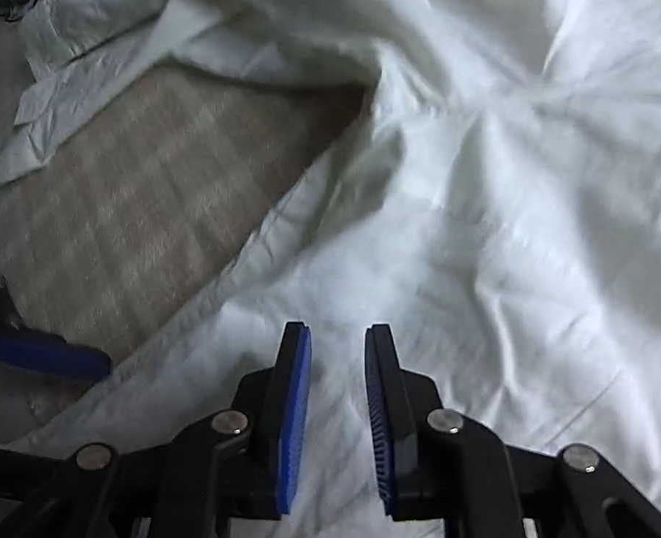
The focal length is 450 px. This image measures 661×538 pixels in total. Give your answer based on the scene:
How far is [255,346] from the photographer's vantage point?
16.0 centimetres

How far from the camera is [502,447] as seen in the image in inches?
2.92

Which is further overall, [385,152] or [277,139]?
[277,139]

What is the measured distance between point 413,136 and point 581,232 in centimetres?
7.2

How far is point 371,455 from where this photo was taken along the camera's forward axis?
0.450 feet

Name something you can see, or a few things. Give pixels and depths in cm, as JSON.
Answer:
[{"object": "coarse woven checked bedcover", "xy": [161, 185], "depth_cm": 22.8}]

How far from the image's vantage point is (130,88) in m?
0.262

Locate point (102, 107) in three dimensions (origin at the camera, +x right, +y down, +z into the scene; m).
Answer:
(-0.159, -0.108, 0.269)

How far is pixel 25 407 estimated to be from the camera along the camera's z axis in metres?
0.219

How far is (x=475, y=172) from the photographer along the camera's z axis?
0.505 feet

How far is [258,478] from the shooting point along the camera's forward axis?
0.247 ft

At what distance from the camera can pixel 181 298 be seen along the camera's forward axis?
203 mm

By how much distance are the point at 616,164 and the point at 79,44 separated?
1.227 feet

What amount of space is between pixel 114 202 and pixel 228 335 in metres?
0.131

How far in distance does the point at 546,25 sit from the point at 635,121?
0.175 ft

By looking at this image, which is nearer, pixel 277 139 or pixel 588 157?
pixel 588 157

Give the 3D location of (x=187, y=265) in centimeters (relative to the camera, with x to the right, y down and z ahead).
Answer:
(-6.8, -0.1, 20.7)
